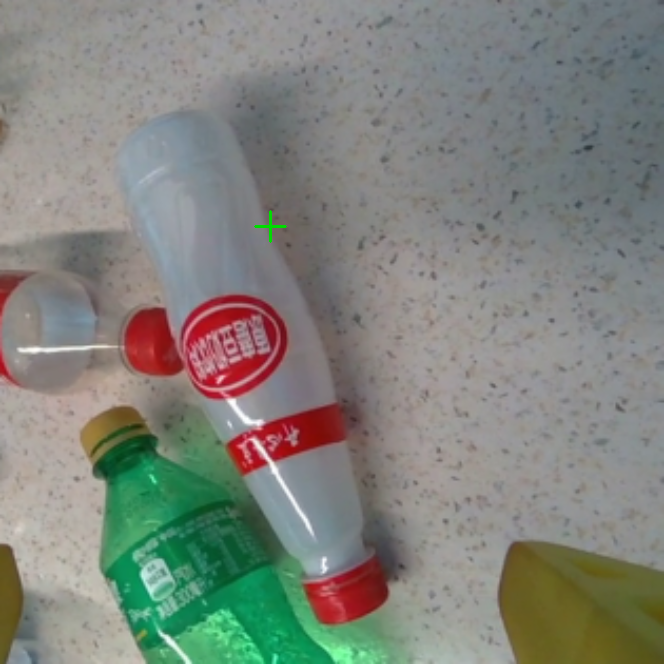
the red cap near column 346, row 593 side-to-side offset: 3.3 cm to the right
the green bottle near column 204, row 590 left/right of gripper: left
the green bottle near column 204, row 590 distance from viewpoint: 20.8 cm
